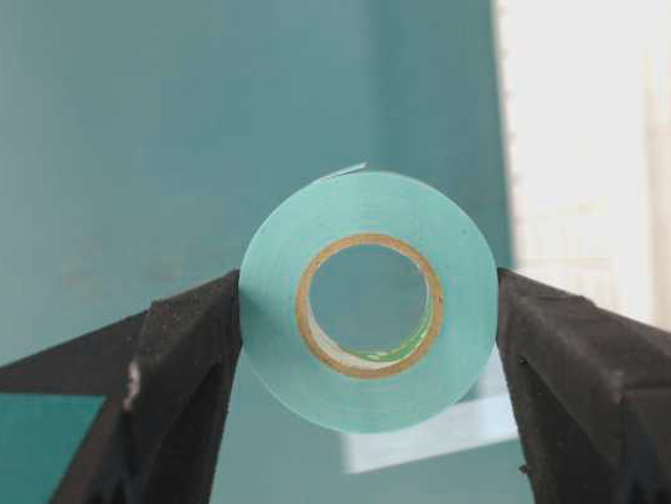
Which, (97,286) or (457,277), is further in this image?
(97,286)

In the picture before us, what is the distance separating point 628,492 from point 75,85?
267mm

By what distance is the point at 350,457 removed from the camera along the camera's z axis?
0.31 m

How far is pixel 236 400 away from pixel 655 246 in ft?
0.58

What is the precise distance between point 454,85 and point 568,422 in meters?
0.22

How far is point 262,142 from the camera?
31.3cm

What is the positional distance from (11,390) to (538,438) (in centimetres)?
7.8

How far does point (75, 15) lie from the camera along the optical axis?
0.31 m

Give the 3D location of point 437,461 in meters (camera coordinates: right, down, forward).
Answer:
(0.040, 0.082, 0.315)

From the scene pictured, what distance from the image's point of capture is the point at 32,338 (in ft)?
1.00

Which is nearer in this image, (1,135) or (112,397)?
(112,397)

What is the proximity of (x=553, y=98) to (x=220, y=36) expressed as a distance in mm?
133

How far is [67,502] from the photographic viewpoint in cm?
7.9

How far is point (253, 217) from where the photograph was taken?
0.31 meters

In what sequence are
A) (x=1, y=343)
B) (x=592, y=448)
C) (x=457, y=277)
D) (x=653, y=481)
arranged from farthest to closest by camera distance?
(x=1, y=343) → (x=457, y=277) → (x=592, y=448) → (x=653, y=481)

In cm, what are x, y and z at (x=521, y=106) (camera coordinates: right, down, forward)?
(7.3, -5.7, 31.6)

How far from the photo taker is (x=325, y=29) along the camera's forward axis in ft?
1.03

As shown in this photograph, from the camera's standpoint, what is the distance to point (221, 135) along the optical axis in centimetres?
31.1

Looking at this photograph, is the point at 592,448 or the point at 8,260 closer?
the point at 592,448

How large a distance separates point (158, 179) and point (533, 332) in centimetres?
21.3

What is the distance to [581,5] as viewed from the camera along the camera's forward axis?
1.052 ft

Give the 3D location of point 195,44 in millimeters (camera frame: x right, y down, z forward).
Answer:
(-54, -79, 311)

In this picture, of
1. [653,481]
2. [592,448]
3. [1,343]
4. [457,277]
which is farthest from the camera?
[1,343]
